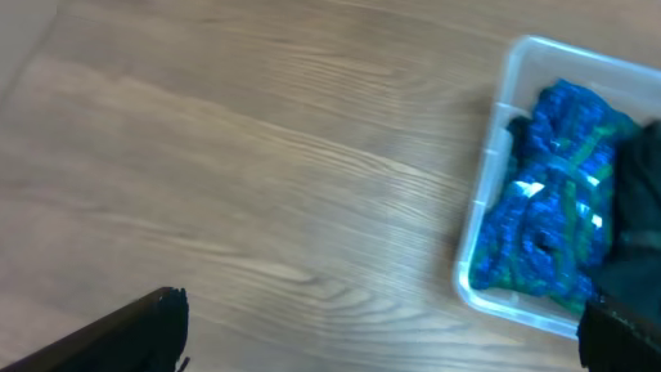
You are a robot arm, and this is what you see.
<question>Current distance from fingertips to the container at x=486, y=189 (inches)?</question>
<answer>11.9</answer>
